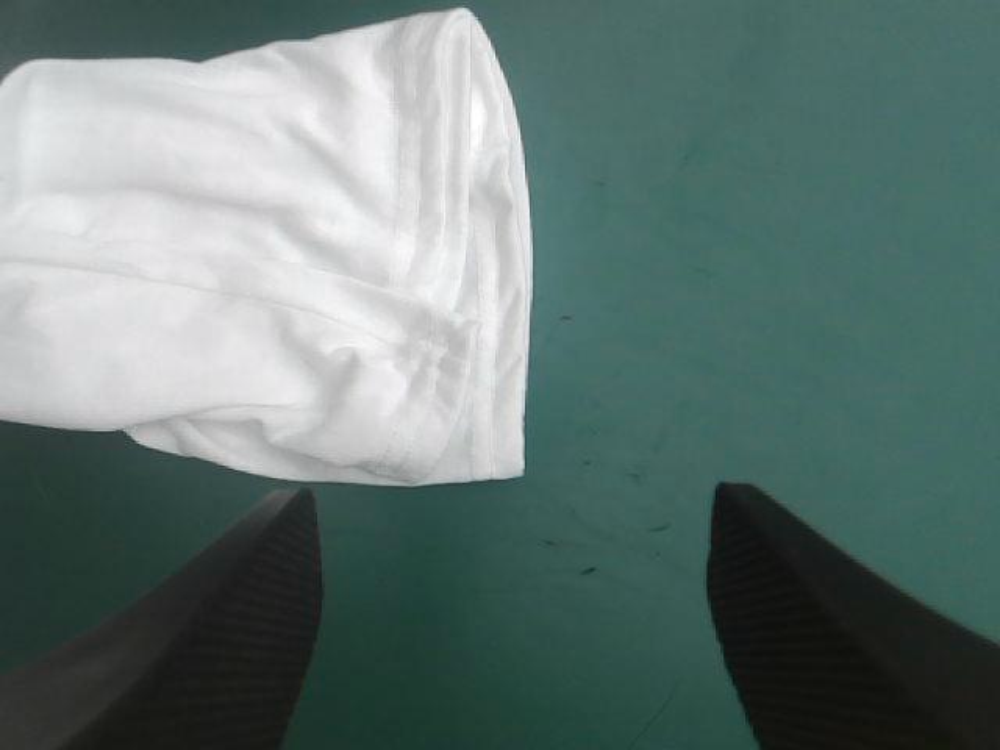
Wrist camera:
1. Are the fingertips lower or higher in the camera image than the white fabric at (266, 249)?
lower
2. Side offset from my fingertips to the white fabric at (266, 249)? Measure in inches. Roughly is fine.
4 inches to the left
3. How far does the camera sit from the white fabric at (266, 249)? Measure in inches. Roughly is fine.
12 inches
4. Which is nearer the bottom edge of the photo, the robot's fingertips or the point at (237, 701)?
the point at (237, 701)
